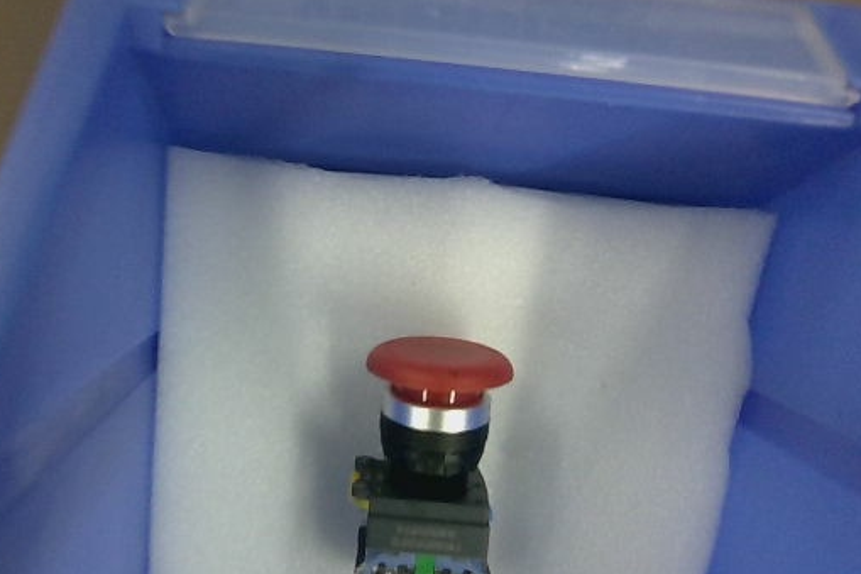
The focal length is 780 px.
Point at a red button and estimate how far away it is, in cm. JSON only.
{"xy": [433, 371], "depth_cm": 19.9}
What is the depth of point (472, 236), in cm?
23.2
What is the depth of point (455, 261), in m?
0.233
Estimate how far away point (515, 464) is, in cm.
24.9
